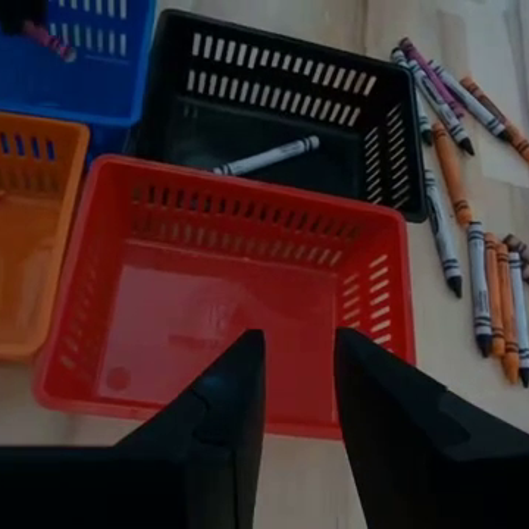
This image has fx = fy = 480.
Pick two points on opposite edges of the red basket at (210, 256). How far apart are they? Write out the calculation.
Physical size: about 15.0 cm
Edges: (62, 277), (413, 343)
Size in pixels = sqrt((413 - 62)^2 + (343 - 277)^2) = 357 px
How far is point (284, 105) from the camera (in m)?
0.314
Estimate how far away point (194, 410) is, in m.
0.067
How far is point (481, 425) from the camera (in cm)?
6.3
